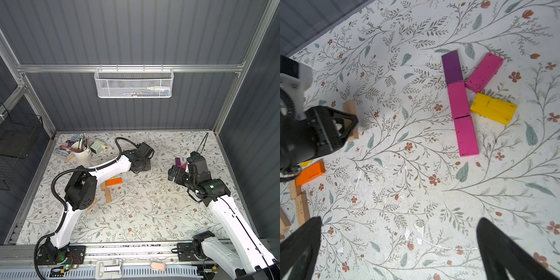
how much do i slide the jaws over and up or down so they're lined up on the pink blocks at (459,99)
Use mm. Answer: Along its own axes, the gripper should go toward the pink blocks at (459,99) by 102 mm to the right and 21 mm up.
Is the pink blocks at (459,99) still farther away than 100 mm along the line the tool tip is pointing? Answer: Yes.
